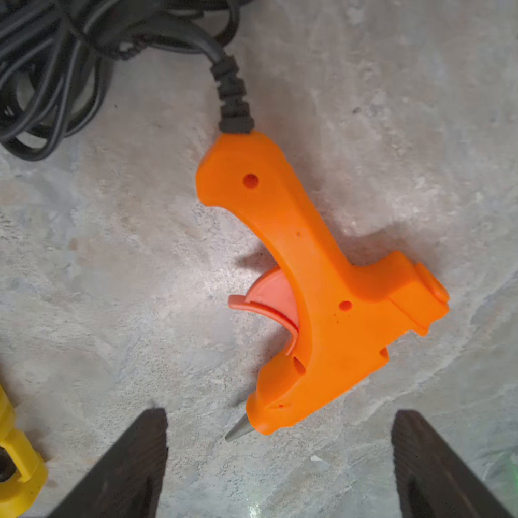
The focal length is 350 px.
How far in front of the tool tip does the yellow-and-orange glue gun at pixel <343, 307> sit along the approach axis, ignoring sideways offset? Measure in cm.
4 cm
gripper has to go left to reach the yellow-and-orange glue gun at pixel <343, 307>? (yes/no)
no
